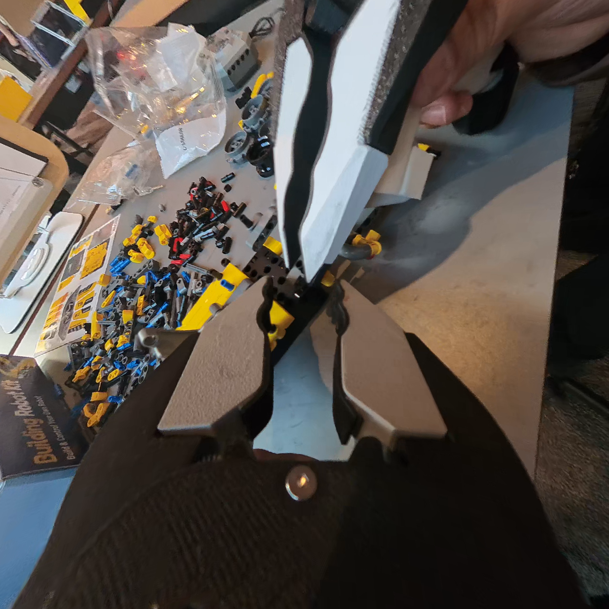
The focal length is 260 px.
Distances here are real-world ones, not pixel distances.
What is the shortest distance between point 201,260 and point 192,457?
221 millimetres

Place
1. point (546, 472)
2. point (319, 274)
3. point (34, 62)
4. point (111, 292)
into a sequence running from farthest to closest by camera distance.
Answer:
point (34, 62)
point (546, 472)
point (111, 292)
point (319, 274)

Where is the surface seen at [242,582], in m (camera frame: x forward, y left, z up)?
(0.039, 0.009, -0.042)

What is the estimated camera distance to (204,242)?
25.8 centimetres

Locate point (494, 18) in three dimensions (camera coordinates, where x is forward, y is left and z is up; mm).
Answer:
(89, -67, 100)

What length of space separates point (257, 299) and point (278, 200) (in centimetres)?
5.6

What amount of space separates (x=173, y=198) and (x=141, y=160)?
96 mm

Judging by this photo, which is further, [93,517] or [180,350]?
[180,350]

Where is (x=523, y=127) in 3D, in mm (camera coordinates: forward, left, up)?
(150, -129, 104)

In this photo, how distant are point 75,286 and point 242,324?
15.81 inches

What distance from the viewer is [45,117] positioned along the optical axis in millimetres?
1282

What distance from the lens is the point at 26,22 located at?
1188mm

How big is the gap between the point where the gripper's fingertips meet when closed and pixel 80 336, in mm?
314

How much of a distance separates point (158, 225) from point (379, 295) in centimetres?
29.1

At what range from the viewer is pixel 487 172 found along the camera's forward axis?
15.1cm

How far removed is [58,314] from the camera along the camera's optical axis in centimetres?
35.5

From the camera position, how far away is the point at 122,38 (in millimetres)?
305

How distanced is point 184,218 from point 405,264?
0.768ft

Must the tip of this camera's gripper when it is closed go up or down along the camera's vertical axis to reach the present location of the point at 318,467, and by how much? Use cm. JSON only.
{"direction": "down", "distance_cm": 4.8}

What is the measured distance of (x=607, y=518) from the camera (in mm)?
505

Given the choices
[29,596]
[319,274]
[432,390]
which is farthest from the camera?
[319,274]

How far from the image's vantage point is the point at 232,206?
0.24 metres

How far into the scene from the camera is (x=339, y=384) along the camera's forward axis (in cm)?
7.4

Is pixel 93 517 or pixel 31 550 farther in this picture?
pixel 31 550

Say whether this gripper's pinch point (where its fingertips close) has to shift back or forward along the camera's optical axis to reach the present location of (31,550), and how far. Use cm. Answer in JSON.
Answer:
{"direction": "forward", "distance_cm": 3.5}

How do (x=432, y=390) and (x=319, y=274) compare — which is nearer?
(x=432, y=390)

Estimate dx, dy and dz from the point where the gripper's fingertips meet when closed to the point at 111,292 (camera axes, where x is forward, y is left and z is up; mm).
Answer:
(141, 221, -2)
